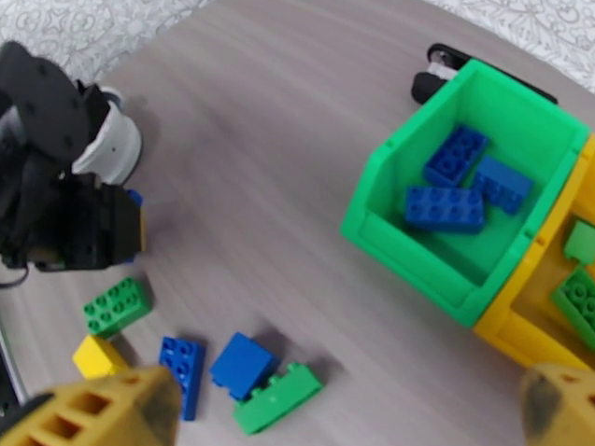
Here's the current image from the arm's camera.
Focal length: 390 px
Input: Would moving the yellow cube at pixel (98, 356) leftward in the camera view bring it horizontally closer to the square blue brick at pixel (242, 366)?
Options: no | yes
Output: no
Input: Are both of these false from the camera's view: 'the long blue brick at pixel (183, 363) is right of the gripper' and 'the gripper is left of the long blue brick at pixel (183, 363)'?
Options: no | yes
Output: yes
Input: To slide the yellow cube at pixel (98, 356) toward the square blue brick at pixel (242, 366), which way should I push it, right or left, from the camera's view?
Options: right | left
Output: right
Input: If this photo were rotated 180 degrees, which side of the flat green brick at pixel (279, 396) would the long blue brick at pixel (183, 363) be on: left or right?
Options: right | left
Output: right
